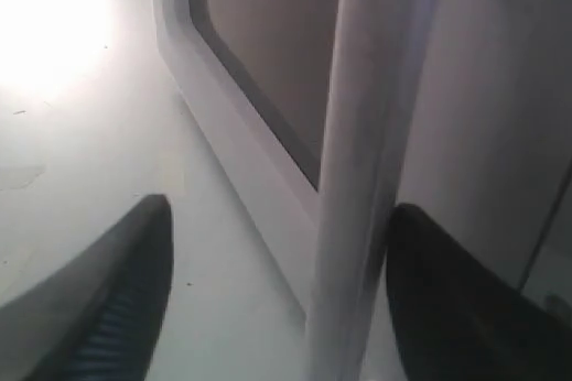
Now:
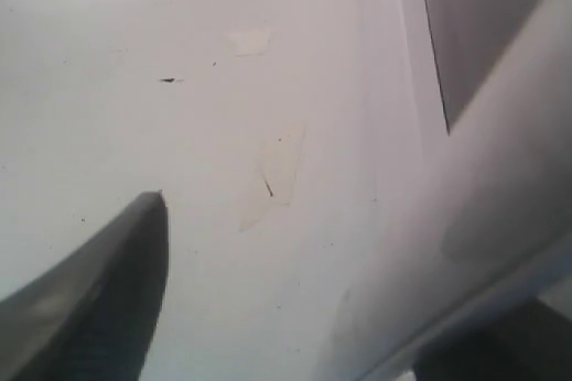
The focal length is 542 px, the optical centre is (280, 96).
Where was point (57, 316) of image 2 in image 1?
on the gripper
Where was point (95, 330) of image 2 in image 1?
on the gripper
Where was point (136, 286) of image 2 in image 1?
on the gripper
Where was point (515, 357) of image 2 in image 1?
on the gripper
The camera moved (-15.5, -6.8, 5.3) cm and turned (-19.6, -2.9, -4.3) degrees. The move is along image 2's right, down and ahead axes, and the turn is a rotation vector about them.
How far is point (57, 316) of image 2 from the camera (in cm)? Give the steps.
In image 1: it moves with the camera, so can't triangulate
Depth ~ 7.1 cm
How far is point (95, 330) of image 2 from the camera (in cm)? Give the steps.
In image 1: it moves with the camera, so can't triangulate
Depth ~ 7.5 cm
